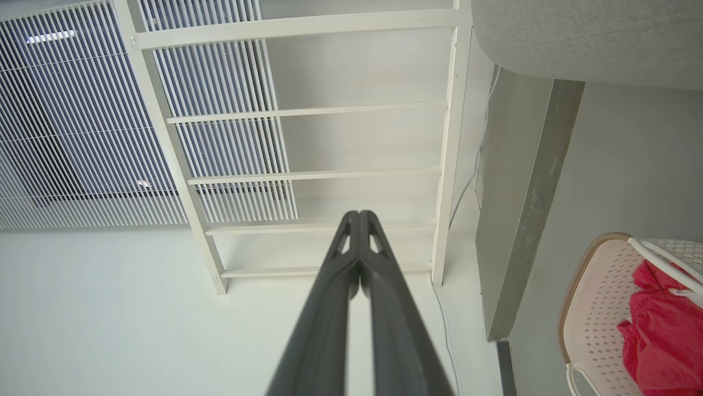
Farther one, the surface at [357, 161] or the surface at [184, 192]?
The surface at [357, 161].
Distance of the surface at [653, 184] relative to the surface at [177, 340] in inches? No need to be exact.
55 inches.
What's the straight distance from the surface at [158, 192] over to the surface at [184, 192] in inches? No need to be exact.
13 inches.
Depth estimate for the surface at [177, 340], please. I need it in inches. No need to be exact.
38 inches.
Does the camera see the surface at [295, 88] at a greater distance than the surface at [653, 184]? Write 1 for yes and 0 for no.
1
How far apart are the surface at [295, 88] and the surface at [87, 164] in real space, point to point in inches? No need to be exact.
35 inches.
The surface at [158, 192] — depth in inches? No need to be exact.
42 inches.
